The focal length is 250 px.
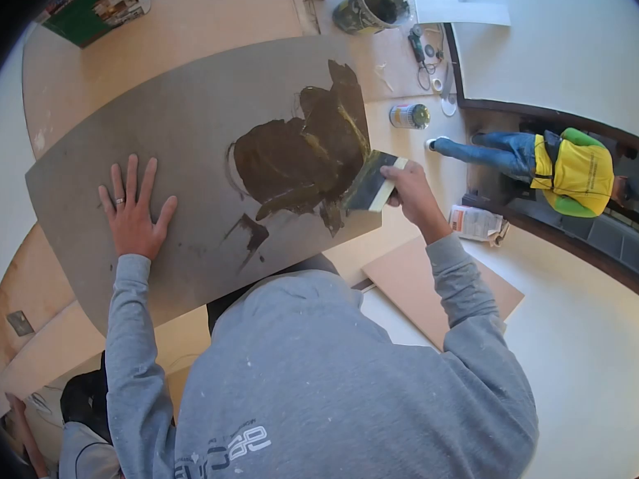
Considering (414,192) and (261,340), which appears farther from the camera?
(414,192)

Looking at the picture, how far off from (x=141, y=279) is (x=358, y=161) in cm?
46.5

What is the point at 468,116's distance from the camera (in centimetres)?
161.1

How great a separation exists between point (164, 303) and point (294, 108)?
454mm

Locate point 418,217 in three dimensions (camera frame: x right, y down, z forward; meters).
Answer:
(0.162, -0.038, 0.391)

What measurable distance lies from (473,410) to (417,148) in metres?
1.759

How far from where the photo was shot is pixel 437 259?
0.383 m

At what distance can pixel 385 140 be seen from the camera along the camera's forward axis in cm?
145.6

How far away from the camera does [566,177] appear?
2.713 feet

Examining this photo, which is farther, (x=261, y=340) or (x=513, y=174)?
(x=513, y=174)

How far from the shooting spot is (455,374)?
19.2 centimetres

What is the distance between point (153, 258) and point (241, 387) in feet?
0.943

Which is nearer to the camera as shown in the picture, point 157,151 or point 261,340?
point 261,340

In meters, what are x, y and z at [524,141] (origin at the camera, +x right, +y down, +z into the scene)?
(1.239, -0.634, 1.074)

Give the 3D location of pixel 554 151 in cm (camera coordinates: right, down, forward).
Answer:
(132.0, -53.6, 89.1)

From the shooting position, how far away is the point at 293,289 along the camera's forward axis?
0.507m

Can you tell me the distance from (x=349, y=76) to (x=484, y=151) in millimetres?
1443

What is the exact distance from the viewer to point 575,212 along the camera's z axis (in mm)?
886

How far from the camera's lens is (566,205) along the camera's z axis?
91.8 centimetres

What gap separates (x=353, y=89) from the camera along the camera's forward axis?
1.418 feet

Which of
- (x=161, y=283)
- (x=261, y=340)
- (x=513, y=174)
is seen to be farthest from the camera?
(x=513, y=174)

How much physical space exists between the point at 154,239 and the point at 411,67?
172.4 centimetres

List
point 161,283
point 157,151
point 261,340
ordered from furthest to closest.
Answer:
1. point 161,283
2. point 157,151
3. point 261,340
